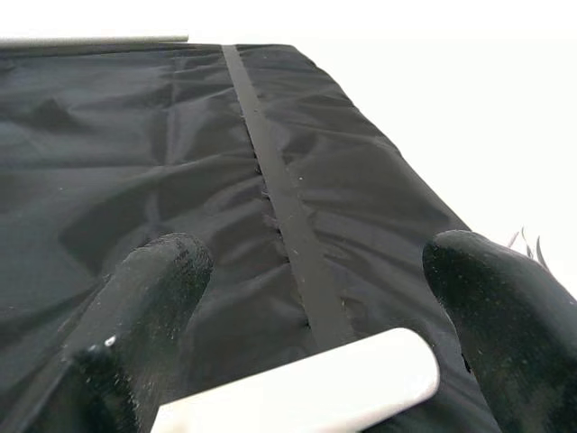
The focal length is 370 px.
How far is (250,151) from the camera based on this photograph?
247 millimetres

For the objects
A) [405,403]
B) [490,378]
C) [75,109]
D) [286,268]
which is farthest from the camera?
[75,109]

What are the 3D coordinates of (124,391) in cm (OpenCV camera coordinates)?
(-2.7, 3.1, 6.0)

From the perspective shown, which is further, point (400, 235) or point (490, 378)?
point (400, 235)

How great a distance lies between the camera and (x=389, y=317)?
0.150 metres

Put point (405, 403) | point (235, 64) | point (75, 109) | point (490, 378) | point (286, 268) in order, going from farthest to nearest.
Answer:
1. point (235, 64)
2. point (75, 109)
3. point (286, 268)
4. point (405, 403)
5. point (490, 378)

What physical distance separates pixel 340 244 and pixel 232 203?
6.5 cm

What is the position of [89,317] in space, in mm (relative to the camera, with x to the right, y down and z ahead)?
(-34, 18, 61)

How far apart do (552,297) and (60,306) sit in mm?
169

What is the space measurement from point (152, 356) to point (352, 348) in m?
0.080

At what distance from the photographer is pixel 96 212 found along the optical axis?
0.608 feet

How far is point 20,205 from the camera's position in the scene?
190 mm

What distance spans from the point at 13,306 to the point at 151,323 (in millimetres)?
122

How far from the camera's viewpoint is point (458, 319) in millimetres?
87

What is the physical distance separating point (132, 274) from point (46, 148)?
213mm

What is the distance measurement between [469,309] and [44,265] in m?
0.173

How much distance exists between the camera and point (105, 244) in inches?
6.78

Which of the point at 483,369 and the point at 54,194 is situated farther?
the point at 54,194

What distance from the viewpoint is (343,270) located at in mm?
171

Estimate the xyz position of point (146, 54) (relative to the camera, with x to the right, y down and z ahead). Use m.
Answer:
(-0.152, -0.165, 0.388)

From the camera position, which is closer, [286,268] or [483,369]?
[483,369]

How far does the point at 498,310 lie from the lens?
0.071 metres

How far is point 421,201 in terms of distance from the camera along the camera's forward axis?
20.5cm
